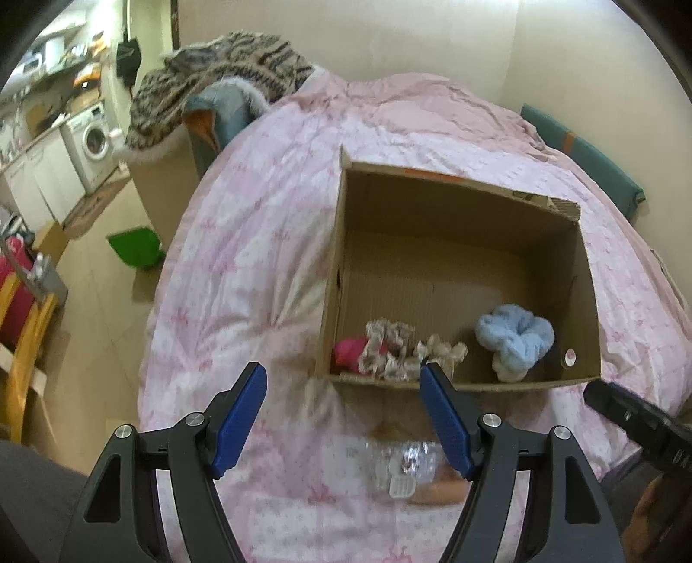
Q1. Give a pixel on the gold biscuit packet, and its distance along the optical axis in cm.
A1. Not in view.

Q2. Find the pink bed cover and give the pixel.
A2. (268, 243)

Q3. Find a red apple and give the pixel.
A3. Red apple not visible.

Q4. Give the pixel coordinates of the green dustpan.
A4. (134, 249)

Q5. Point to the fluffy light-blue scrunchie.
A5. (515, 340)

